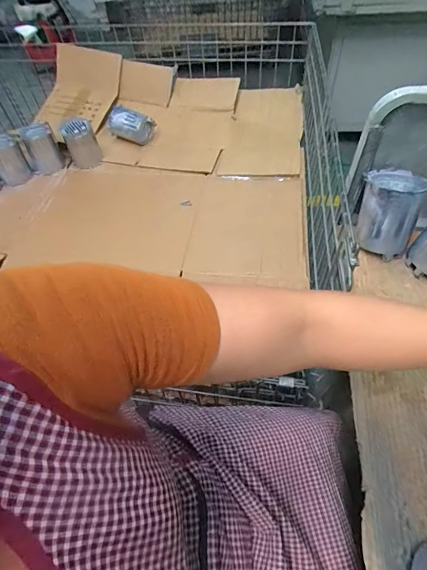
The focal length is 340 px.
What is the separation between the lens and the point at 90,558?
216mm

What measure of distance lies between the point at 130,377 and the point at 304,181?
33.97 inches

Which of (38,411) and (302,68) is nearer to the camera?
(38,411)

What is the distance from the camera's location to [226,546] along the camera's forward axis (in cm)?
43.3

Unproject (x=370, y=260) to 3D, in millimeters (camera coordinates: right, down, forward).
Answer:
(266, -42, 581)

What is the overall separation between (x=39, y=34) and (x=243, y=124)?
2.530 feet

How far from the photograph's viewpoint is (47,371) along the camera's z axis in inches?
7.67

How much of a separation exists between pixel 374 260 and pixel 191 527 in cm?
47.6

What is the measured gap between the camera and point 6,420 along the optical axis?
181 millimetres

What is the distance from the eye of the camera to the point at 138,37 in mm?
1163

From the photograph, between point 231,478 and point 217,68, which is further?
point 217,68

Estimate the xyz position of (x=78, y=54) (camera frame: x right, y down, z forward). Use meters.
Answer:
(-0.471, -0.807, 1.202)

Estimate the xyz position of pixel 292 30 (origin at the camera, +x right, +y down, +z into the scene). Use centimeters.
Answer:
(23.7, -76.8, 103.6)

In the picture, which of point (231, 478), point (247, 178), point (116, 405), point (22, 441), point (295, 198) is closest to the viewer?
point (22, 441)

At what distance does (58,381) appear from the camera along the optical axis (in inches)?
7.79

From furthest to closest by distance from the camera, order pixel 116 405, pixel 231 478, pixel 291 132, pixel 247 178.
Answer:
pixel 291 132, pixel 247 178, pixel 231 478, pixel 116 405

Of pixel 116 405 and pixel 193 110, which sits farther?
pixel 193 110

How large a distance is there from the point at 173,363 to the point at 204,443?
1.036ft

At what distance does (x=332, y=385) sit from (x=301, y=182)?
0.685m

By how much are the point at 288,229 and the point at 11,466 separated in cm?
75.1

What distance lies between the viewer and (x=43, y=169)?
1.044m

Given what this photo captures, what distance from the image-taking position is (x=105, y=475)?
0.230 meters

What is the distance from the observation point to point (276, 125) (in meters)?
1.133
